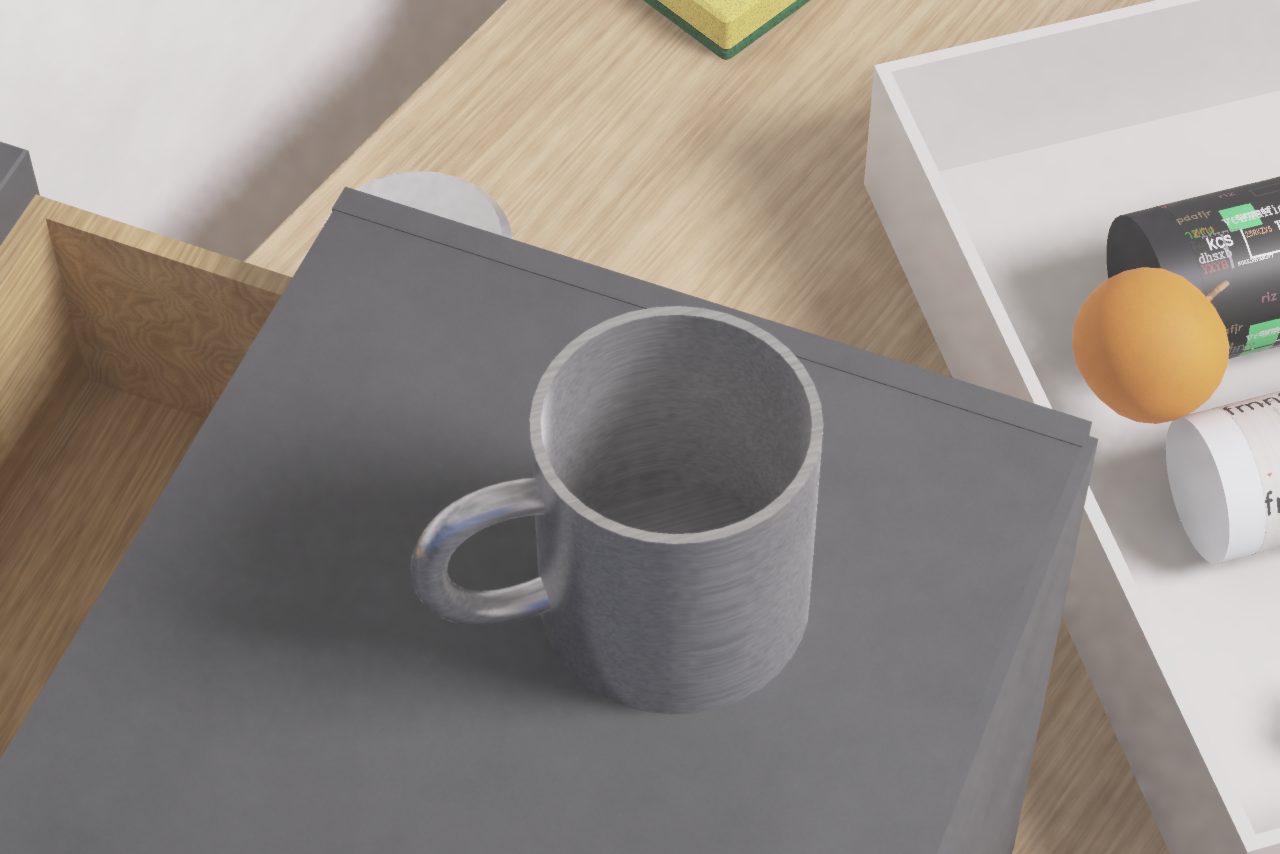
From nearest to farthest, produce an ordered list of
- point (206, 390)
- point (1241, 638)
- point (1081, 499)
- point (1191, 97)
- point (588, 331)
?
1. point (588, 331)
2. point (1081, 499)
3. point (206, 390)
4. point (1241, 638)
5. point (1191, 97)

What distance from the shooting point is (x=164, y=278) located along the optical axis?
99.2 centimetres

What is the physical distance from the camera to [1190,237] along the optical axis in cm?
118.8

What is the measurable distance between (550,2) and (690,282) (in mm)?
174

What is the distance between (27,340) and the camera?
3.307 ft

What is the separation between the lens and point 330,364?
0.915 meters

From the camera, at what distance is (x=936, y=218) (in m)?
1.202

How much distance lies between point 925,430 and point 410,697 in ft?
0.579

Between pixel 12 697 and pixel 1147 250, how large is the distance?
484mm

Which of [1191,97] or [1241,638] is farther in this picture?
[1191,97]

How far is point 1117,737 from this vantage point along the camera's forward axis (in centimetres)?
113.4

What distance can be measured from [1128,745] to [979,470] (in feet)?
0.882

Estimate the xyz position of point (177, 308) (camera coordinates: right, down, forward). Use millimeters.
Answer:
(-155, -40, 1003)

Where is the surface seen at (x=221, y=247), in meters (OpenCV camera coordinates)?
(-0.202, -0.087, 1.447)

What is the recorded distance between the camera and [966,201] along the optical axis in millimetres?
1287

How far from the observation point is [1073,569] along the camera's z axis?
113.7cm

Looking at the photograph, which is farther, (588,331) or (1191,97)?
(1191,97)

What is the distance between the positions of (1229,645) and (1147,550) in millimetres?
52

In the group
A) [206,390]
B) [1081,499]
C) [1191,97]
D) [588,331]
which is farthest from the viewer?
[1191,97]

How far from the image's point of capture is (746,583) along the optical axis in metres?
0.796

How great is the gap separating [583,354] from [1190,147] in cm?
56.2

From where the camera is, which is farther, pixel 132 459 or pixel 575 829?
pixel 132 459

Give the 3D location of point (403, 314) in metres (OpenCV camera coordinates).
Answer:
(-0.073, -0.035, 0.926)
